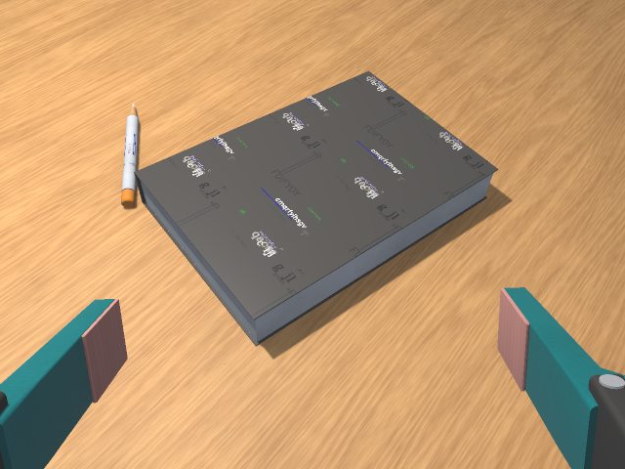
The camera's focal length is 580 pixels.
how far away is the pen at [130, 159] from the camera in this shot ~443 mm
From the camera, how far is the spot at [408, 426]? ~327 mm
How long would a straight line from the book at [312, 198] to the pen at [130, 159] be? ~149 mm
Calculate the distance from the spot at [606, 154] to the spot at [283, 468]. ~373 mm
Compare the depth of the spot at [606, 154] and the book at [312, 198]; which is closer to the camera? the book at [312, 198]
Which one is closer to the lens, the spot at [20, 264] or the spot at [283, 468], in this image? the spot at [283, 468]
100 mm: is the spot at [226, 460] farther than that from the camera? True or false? true
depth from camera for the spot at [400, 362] ~353 mm
